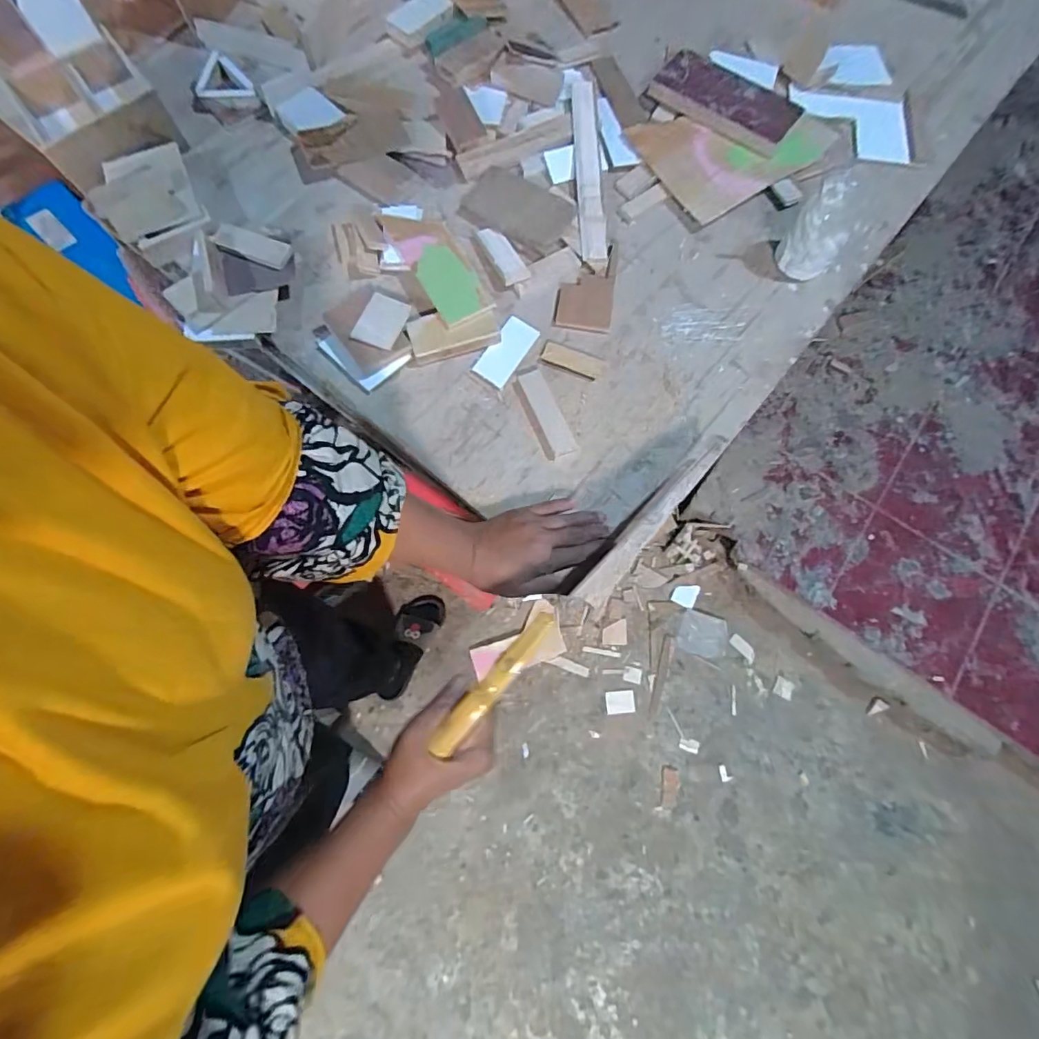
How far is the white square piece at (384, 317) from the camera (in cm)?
58.4
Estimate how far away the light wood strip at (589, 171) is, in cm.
67.5
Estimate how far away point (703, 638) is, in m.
1.217
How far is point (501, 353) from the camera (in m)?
0.605
